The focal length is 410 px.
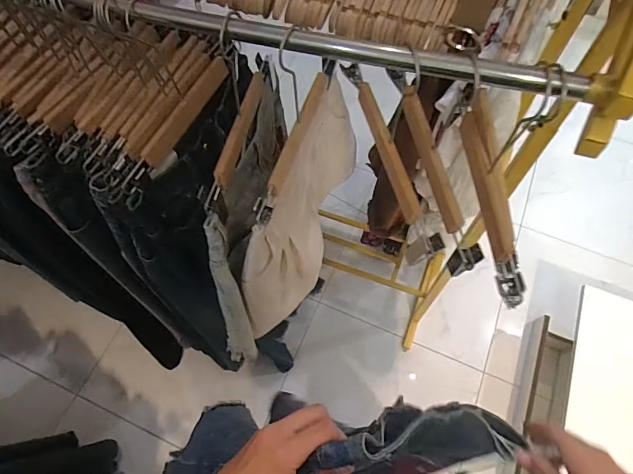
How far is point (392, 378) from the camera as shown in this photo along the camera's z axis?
1358mm

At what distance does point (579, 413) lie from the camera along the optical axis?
1.06 m

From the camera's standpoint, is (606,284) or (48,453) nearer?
(48,453)

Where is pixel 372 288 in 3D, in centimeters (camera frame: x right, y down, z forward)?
(19.9, 18.3, 147.8)

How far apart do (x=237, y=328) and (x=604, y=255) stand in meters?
1.50

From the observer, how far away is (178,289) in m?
0.75

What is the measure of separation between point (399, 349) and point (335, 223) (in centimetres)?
50.1

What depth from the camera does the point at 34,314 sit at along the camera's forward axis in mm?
1388

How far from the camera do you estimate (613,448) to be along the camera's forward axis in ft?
3.32

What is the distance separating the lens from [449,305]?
1.43m

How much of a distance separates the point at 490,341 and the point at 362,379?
0.46m

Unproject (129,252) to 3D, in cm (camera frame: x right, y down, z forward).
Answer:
(-30.1, 2.6, 66.3)

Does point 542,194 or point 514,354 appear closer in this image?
point 514,354

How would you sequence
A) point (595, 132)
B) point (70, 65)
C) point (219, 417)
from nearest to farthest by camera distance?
1. point (595, 132)
2. point (219, 417)
3. point (70, 65)

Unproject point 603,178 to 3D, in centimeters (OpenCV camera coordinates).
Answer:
(112.6, -23.0, 161.9)

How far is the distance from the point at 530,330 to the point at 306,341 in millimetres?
761

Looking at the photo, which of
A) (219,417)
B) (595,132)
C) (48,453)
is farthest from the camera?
(48,453)

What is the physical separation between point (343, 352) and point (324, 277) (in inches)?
10.42

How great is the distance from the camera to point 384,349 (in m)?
1.40

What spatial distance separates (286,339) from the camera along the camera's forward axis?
54.02 inches

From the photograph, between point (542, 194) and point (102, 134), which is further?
point (542, 194)

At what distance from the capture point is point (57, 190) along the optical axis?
2.018ft

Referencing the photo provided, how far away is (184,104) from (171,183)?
115mm
